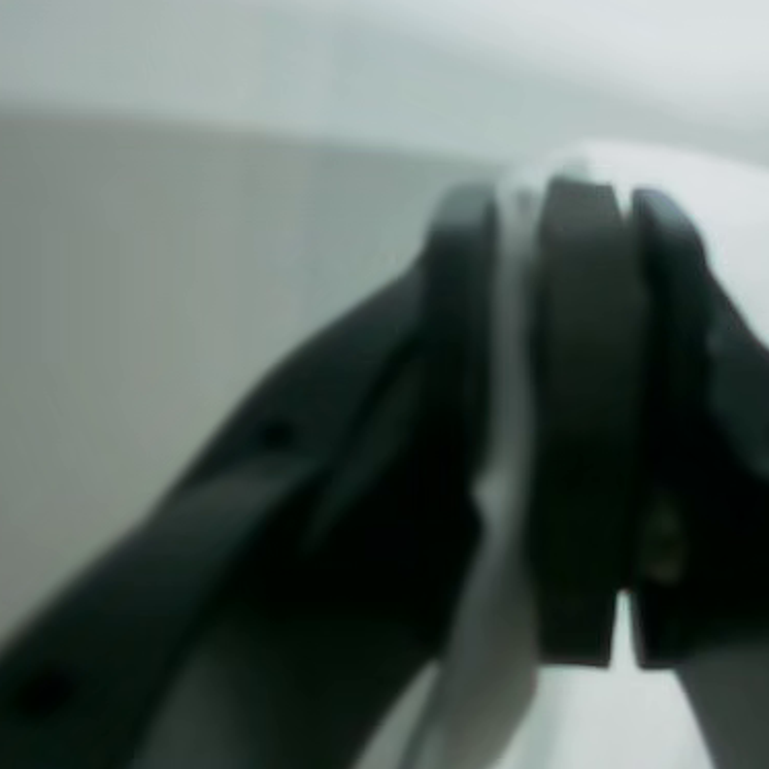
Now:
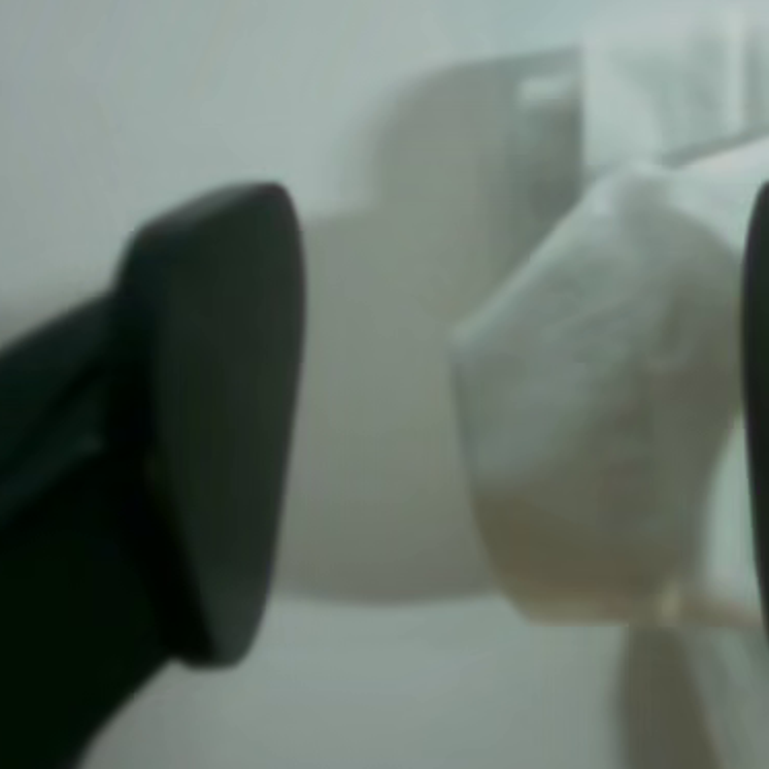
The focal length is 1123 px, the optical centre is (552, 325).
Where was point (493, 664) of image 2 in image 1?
out of view
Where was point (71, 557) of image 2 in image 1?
on the gripper
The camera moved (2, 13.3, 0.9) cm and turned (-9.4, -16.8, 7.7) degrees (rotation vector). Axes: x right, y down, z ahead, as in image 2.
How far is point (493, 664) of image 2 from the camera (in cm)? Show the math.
Match in image 1: out of view, so can't triangulate
Depth by eye ~ 16.6 cm
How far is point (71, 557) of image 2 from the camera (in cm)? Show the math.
Match in image 1: it moves with the camera, so can't triangulate
Depth by eye ~ 7.8 cm
